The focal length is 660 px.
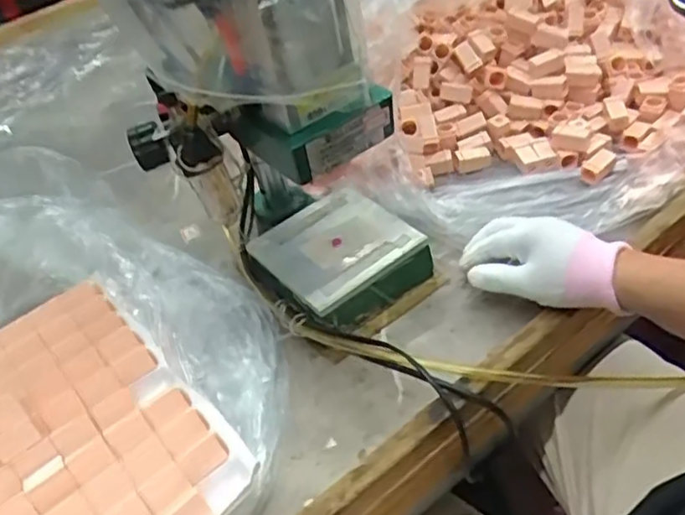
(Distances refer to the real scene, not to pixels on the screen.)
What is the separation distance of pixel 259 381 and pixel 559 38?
1.692 ft

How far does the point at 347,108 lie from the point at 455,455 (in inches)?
10.71

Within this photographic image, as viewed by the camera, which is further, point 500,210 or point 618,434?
point 500,210

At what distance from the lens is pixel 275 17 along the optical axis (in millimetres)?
388

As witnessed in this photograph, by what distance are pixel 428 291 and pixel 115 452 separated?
0.957ft

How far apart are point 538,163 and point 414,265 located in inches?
7.71

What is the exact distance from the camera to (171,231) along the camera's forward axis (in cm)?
71.2

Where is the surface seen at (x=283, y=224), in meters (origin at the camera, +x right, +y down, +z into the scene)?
(-0.056, -0.031, 0.621)

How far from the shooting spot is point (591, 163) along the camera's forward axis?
0.647 m

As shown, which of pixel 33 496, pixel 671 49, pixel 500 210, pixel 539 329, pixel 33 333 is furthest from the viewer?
pixel 671 49

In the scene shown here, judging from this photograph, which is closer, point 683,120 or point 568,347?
point 568,347

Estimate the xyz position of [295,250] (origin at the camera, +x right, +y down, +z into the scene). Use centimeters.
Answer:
(-4.3, -0.6, 59.0)

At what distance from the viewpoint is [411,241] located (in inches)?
22.84

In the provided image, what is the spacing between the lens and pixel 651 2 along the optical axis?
28.73 inches

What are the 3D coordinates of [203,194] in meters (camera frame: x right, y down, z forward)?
(-0.122, -0.055, 0.573)

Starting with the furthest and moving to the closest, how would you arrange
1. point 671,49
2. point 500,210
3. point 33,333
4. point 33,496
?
point 671,49
point 500,210
point 33,333
point 33,496

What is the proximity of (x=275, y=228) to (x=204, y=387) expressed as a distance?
179 mm

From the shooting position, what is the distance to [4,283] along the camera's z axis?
26.40 inches

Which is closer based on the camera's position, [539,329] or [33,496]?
[33,496]

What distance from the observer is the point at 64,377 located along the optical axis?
53.3 centimetres

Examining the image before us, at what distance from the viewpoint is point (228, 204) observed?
0.627 meters

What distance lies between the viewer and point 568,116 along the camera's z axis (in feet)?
2.296

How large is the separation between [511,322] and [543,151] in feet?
0.694
